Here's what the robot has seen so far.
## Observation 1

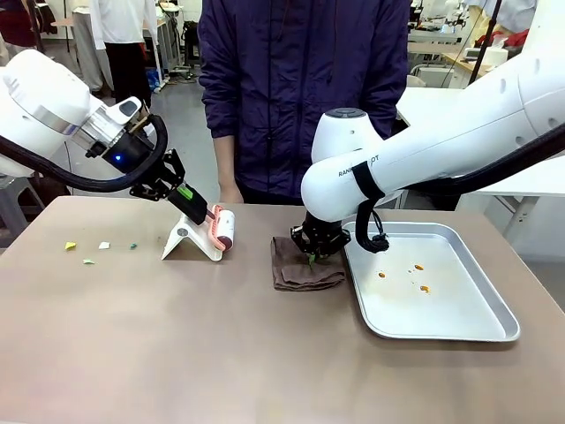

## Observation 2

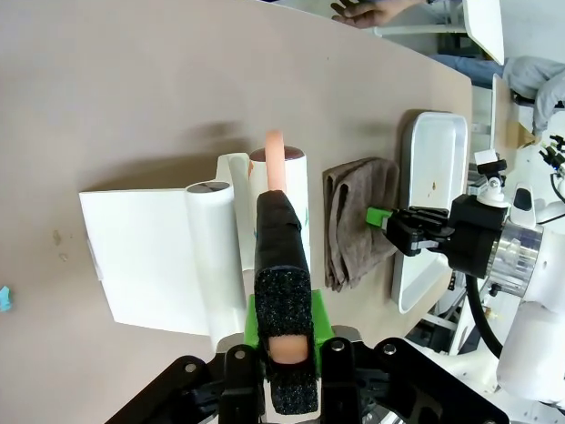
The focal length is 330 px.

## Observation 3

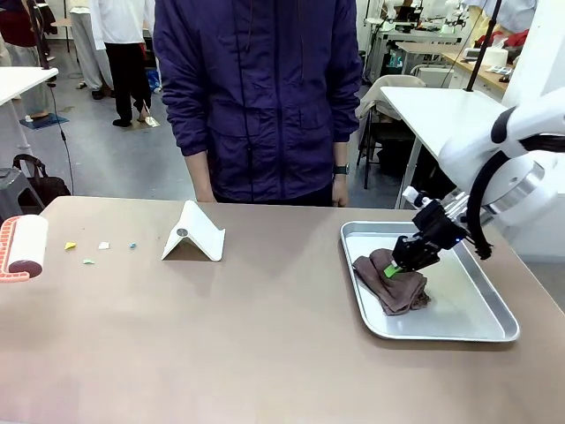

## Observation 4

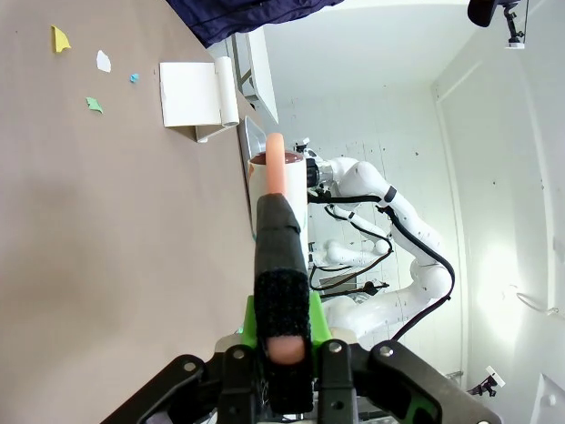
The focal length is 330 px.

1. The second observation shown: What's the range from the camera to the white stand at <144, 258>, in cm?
19.5
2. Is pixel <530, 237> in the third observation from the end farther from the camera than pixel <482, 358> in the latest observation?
no
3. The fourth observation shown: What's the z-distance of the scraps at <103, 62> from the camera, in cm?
29.9
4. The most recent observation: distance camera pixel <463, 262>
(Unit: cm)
386.1
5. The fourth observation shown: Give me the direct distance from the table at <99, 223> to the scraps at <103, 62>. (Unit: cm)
17.8
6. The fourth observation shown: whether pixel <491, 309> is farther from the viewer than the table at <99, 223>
yes
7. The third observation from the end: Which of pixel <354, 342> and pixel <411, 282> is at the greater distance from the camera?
pixel <411, 282>
